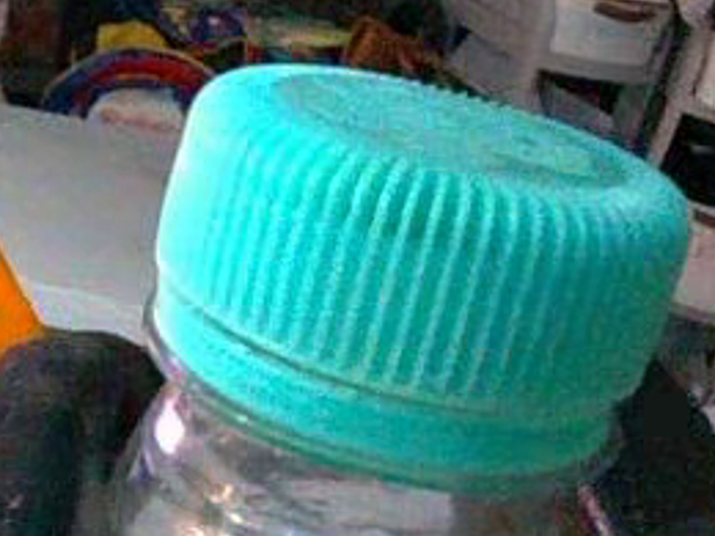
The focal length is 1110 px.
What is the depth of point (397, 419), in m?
0.063
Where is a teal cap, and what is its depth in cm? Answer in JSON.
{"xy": [419, 278], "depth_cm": 6.0}
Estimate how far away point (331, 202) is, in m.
0.060
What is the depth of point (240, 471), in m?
0.071
